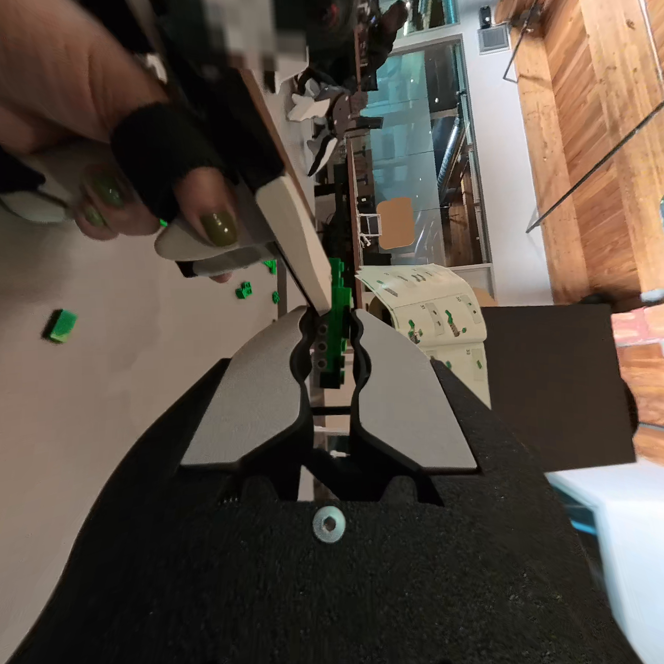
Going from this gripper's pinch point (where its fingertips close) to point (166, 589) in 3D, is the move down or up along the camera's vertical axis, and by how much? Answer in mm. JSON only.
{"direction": "down", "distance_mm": 48}

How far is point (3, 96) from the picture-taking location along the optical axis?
9.0 cm

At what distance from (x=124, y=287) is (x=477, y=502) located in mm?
218

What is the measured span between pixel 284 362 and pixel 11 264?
5.51 inches

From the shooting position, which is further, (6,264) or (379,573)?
(6,264)

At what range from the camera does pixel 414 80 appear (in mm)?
4404

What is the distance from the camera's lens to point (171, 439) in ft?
0.222

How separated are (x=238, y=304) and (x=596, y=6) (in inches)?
183.58

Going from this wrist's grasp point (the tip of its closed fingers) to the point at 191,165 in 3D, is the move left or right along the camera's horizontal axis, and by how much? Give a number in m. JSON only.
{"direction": "left", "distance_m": 0.046}

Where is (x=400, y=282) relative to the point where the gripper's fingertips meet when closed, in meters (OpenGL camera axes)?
(0.114, 0.073, -0.321)

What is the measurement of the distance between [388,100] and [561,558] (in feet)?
19.133

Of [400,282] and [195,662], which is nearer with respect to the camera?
[195,662]

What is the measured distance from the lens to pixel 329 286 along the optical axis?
0.407 feet

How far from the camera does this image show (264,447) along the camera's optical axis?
6.6 centimetres

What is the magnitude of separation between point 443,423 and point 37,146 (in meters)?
0.177

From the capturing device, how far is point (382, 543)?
0.047m

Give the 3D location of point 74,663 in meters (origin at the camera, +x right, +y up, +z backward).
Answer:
(-0.033, -0.043, -0.036)

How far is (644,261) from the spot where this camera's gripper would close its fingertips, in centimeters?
345.8

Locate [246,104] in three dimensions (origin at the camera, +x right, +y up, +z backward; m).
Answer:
(-0.028, 0.076, -0.093)

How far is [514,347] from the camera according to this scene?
488 millimetres

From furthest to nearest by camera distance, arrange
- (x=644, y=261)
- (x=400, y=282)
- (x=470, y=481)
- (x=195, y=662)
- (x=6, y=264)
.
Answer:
(x=644, y=261)
(x=400, y=282)
(x=6, y=264)
(x=470, y=481)
(x=195, y=662)

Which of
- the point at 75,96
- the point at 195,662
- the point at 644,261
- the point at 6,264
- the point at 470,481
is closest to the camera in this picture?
the point at 195,662

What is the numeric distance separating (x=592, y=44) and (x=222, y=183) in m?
4.496

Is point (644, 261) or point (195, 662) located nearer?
point (195, 662)

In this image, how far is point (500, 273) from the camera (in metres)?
3.729

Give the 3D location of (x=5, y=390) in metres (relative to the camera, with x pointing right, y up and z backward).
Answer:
(-0.142, -0.025, -0.121)

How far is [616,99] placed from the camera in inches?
98.81
